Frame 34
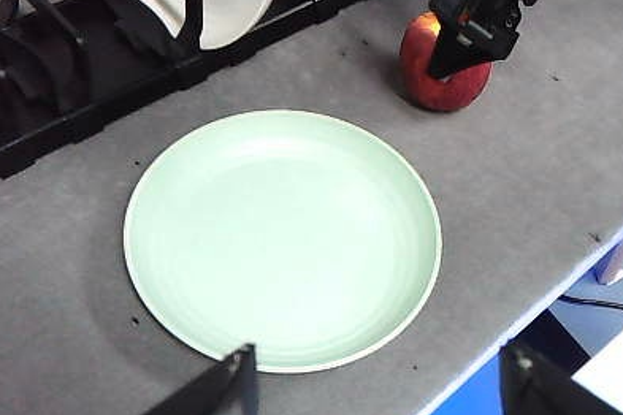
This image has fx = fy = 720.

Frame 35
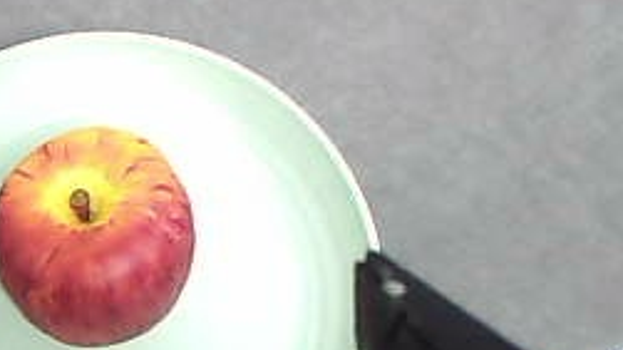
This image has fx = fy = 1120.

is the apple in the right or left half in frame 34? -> Right.
